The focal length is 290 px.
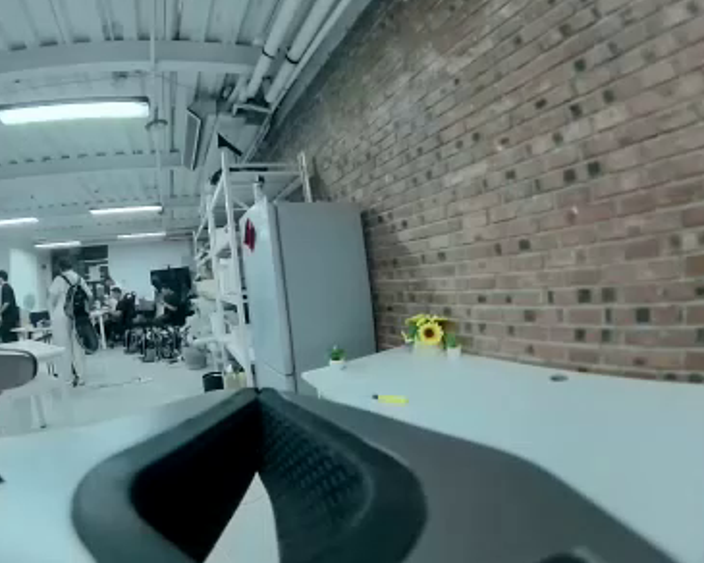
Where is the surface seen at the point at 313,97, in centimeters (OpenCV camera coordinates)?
(-21.0, -131.7, 185.7)

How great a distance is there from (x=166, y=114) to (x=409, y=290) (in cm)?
274.3

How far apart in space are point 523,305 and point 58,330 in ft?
13.847

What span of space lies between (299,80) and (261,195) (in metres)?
1.119

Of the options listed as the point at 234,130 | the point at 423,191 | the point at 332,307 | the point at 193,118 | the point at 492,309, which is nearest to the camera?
the point at 492,309

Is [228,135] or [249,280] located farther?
[228,135]

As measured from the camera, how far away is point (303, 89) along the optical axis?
1.951m

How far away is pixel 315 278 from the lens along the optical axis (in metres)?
1.402

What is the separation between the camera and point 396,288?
1.536 m

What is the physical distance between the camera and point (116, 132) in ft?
7.063

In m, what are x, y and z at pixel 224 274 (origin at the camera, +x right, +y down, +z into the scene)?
(-1.005, -0.043, 2.171)

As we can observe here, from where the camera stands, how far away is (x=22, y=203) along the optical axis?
2441 millimetres

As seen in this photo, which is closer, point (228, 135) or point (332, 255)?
point (332, 255)

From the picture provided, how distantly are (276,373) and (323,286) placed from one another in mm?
483

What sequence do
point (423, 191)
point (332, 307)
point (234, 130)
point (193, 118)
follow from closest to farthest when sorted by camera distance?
point (423, 191) < point (332, 307) < point (193, 118) < point (234, 130)

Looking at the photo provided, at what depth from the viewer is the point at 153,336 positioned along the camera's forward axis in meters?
3.729

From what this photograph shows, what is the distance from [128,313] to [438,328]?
167.10 inches

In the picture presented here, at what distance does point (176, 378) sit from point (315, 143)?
9.873ft

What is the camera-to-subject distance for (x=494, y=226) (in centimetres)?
106.4

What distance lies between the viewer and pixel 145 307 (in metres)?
3.615

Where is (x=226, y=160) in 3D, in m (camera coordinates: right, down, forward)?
(-0.777, -0.785, 1.649)

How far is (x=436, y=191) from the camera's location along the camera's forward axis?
1241mm

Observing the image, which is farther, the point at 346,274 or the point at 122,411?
the point at 122,411
